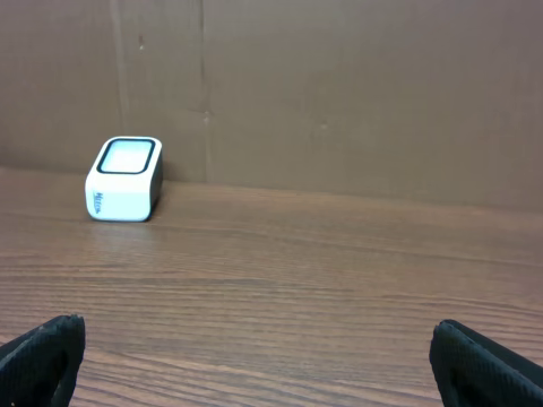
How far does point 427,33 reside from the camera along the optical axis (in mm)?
516

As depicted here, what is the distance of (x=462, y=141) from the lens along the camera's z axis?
1.882 feet

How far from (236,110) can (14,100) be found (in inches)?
15.90

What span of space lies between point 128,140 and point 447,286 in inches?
18.68

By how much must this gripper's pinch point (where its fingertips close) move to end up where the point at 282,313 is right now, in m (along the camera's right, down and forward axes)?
(0.014, 0.074, 0.266)

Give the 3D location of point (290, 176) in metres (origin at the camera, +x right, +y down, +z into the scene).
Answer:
(0.031, -0.045, 0.628)

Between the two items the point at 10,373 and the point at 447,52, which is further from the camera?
the point at 447,52

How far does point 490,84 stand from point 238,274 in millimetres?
449

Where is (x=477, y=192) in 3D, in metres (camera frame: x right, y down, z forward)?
(0.334, -0.017, 0.605)

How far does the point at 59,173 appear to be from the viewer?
65.5 centimetres

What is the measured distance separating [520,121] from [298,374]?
50.3 centimetres

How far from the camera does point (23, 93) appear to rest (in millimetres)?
620

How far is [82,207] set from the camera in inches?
21.25

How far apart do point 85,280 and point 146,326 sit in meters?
0.104

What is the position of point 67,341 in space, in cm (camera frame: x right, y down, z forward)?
(-5.0, 3.4, 8.7)

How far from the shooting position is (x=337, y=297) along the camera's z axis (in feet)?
1.274

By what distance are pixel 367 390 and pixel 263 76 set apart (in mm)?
447

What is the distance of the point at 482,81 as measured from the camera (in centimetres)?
53.5

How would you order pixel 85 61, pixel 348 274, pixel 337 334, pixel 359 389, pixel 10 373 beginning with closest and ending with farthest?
pixel 10 373 → pixel 359 389 → pixel 337 334 → pixel 348 274 → pixel 85 61

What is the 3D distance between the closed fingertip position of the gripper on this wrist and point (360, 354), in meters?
0.259

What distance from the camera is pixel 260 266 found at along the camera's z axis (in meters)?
0.431

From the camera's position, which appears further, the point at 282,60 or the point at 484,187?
the point at 484,187

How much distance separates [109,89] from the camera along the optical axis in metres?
0.599

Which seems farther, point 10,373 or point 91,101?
point 91,101

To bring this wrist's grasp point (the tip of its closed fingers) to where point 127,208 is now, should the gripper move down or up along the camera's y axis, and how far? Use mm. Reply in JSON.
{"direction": "up", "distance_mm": 27}

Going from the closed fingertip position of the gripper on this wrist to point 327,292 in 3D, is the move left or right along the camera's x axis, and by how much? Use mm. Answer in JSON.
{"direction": "right", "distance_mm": 63}

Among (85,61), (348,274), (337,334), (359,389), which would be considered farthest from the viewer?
(85,61)
